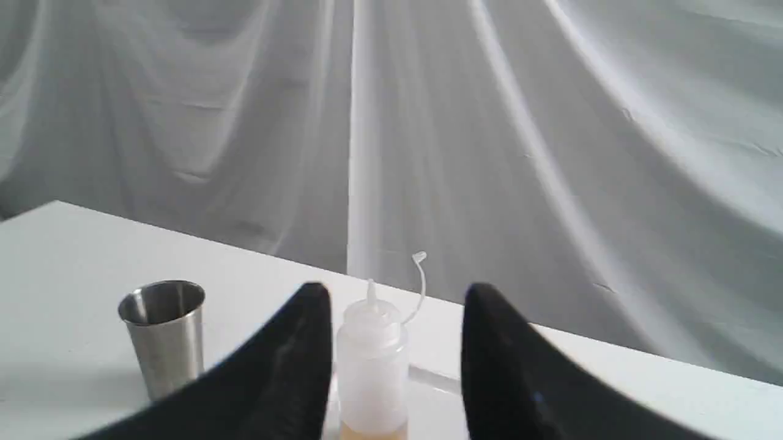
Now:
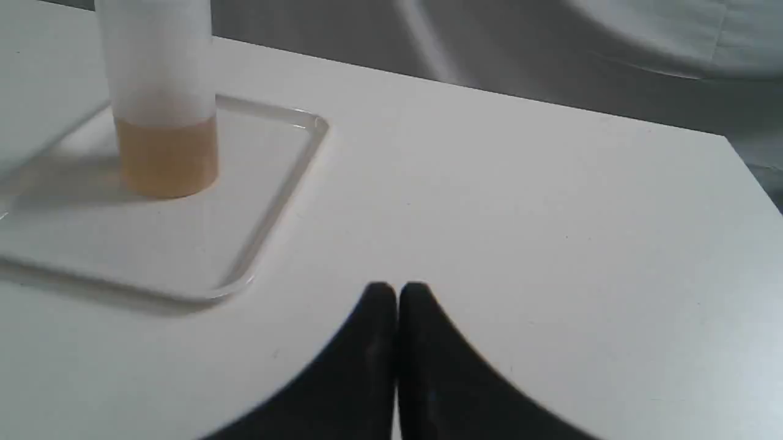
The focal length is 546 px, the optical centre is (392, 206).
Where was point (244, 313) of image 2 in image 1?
out of view
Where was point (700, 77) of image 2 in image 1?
out of view
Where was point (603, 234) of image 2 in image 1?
out of view
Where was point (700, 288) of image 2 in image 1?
out of view
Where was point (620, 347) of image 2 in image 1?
out of view
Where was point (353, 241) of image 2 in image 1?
out of view
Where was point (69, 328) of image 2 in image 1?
out of view
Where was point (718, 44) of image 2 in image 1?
out of view
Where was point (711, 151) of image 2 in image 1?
out of view
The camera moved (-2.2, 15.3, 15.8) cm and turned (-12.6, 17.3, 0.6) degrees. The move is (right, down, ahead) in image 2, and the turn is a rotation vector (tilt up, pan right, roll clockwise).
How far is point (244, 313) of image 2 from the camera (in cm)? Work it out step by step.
In image 1: out of view, so can't triangulate
Estimated depth ≈ 32.3 cm
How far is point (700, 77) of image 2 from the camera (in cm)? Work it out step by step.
In image 1: out of view, so can't triangulate
Estimated depth ≈ 92.1 cm
